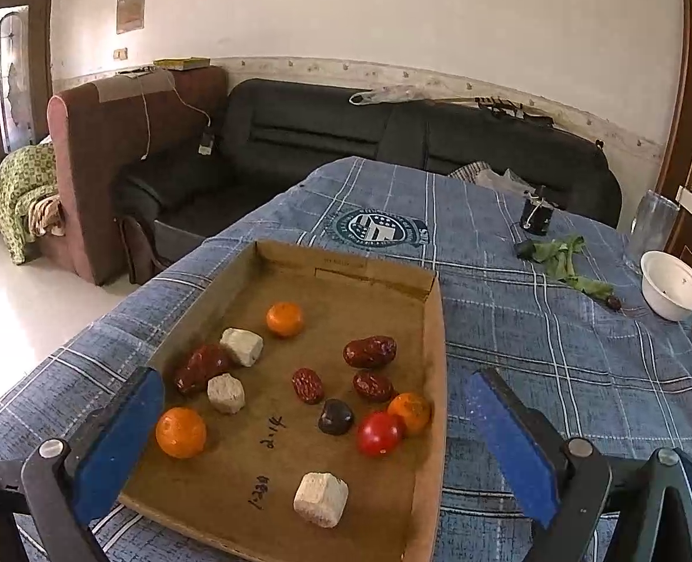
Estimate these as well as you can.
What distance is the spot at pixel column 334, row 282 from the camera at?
39.8 cm from the camera.
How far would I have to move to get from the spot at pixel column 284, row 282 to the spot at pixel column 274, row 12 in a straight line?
About 177.0 cm apart.
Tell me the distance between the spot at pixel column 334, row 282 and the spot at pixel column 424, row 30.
About 150.9 cm.
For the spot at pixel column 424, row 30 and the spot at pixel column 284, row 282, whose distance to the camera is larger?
Farther: the spot at pixel column 424, row 30
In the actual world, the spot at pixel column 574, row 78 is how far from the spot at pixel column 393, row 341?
Roughly 163.8 cm.
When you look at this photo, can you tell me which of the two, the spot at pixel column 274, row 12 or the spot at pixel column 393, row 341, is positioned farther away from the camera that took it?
The spot at pixel column 274, row 12 is further.
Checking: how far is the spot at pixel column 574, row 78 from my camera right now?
Approximately 119.7 cm.
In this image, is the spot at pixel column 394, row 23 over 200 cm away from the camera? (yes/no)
No
